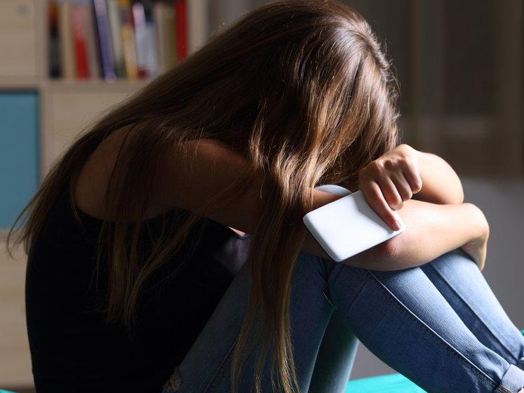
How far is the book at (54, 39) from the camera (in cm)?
385.3
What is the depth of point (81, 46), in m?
3.807
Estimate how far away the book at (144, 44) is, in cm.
384.9
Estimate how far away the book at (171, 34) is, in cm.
387.5
